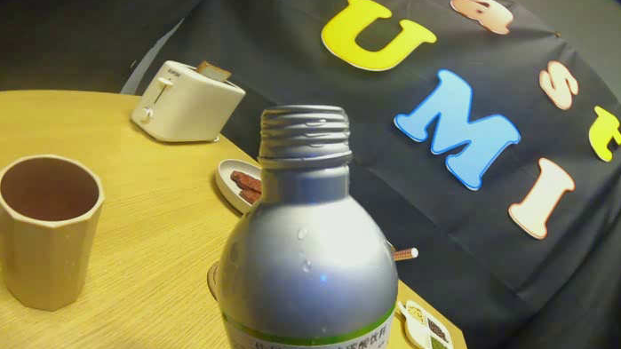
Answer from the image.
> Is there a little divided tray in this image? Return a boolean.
True
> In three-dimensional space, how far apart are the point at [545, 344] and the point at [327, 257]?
About 34.5 inches.
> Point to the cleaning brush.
I can't spot any cleaning brush.
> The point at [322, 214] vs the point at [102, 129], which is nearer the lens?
The point at [322, 214], I think.
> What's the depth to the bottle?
About 2.8 inches from the camera.
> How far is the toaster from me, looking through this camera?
I'd say 22.5 inches.
